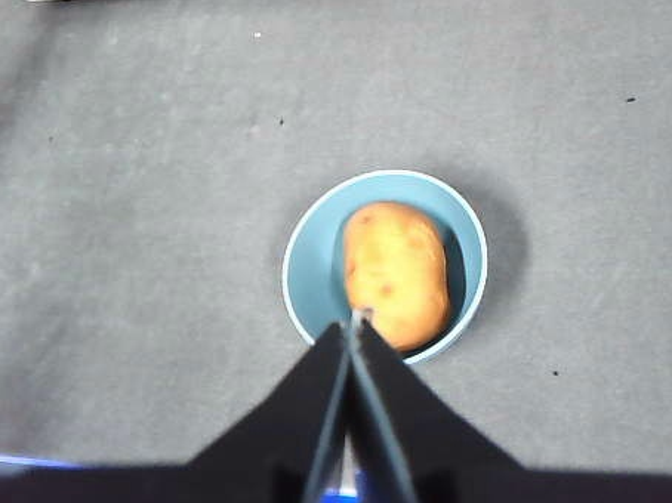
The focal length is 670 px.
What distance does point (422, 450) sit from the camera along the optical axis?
85mm

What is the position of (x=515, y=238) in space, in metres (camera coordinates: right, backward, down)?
(0.114, -0.419, -0.008)

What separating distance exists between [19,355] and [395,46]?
1.192 feet

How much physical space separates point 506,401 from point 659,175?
6.57 inches

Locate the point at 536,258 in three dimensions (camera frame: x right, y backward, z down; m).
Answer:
(0.124, -0.411, 0.004)

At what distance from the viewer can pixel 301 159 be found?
0.493m

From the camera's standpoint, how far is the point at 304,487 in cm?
7.7

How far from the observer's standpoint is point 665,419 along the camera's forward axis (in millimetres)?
359

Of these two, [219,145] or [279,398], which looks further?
[219,145]

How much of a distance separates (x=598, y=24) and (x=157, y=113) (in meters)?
0.349

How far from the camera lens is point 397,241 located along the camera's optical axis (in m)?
0.377

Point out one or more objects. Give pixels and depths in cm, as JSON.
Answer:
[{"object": "potato", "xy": [394, 274], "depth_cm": 37.2}, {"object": "bowl", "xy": [307, 274], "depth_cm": 41.7}]

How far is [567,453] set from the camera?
369mm

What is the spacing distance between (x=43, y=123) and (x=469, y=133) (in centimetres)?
37.6

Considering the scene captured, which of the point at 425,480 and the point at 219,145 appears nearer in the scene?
the point at 425,480

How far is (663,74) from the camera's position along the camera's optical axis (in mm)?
424

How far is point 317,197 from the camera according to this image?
1.565ft

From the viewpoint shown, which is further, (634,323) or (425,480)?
(634,323)
